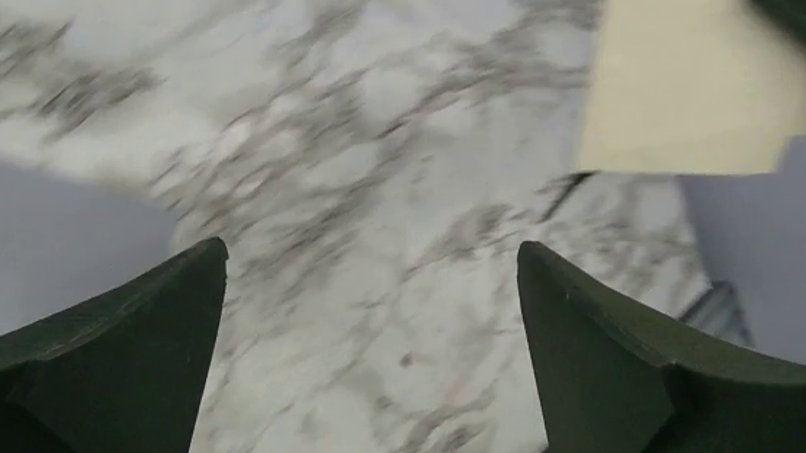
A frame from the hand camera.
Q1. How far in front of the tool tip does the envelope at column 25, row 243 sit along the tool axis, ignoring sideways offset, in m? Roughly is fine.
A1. 0.08 meters or so.

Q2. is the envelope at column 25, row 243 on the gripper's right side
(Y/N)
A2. N

